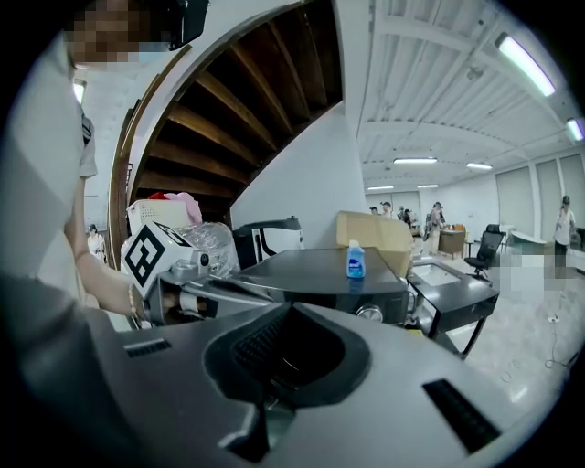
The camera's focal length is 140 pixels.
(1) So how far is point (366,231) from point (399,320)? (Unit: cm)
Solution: 69.8 cm
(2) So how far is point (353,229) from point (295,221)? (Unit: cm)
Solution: 56.6 cm
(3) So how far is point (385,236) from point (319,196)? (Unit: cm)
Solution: 80.0 cm
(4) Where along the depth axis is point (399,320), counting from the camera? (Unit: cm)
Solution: 25.6 cm
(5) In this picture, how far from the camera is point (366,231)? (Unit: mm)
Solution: 873 mm
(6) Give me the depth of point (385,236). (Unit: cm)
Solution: 83.7 cm
